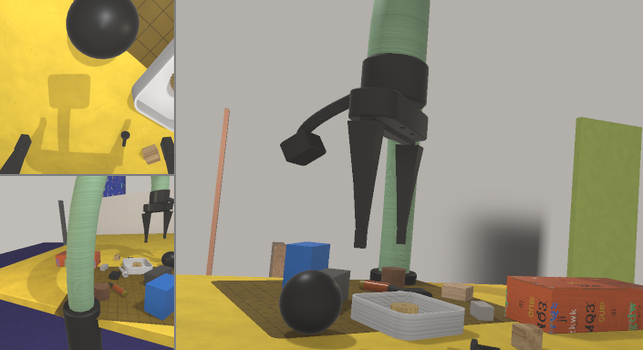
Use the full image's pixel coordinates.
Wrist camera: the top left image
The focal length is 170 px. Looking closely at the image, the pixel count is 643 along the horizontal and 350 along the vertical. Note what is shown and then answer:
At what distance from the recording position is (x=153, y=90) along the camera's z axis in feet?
0.680

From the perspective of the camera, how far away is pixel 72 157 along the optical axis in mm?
309

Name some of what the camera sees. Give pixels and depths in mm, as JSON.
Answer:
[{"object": "ball", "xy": [102, 23], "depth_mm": 113}, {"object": "tray", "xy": [162, 92], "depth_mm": 207}, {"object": "cube", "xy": [151, 154], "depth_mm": 251}, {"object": "bolt", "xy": [125, 136], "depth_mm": 244}]

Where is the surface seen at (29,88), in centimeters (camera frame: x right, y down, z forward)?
(-8.4, 0.2, 23.3)

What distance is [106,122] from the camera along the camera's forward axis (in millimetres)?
249

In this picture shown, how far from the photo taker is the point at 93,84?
217 mm

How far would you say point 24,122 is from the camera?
0.271 m

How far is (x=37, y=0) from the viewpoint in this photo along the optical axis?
0.168m

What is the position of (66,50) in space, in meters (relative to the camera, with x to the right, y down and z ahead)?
(-0.026, -0.044, 0.197)

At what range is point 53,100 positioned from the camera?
239 millimetres

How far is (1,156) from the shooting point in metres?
0.353
